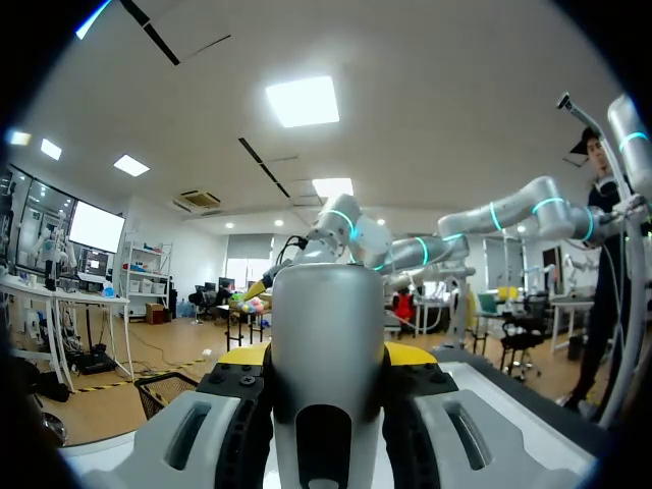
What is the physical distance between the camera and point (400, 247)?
63.8 cm

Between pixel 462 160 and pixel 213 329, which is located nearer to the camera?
pixel 462 160

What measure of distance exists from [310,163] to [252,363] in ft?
9.767

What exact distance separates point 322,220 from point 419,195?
3500 mm

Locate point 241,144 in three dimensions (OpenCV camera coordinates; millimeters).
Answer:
(-1078, -1308, 2216)

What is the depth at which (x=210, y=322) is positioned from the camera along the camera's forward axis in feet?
13.786

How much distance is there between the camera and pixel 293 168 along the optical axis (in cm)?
286.6

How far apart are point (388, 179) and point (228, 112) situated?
241.6 centimetres

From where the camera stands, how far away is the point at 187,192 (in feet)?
10.714

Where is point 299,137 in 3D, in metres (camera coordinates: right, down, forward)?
(-0.366, -1.315, 2.194)

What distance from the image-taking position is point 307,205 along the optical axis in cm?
419.7

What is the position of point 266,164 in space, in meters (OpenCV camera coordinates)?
(-0.896, -1.215, 2.722)

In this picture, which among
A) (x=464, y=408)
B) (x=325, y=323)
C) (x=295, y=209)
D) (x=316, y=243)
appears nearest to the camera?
(x=464, y=408)

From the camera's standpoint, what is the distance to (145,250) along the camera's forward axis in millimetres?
3181

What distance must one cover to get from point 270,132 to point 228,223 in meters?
3.369

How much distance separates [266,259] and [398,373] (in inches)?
211.29

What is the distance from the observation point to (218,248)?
18.536ft

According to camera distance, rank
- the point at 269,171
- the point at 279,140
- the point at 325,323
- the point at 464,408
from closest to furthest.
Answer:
the point at 464,408 → the point at 325,323 → the point at 279,140 → the point at 269,171

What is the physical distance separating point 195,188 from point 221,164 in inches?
42.27

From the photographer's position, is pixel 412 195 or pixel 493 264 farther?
pixel 493 264

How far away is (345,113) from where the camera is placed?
182.4 centimetres

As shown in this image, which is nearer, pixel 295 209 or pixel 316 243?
pixel 316 243

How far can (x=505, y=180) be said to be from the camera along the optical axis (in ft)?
8.261
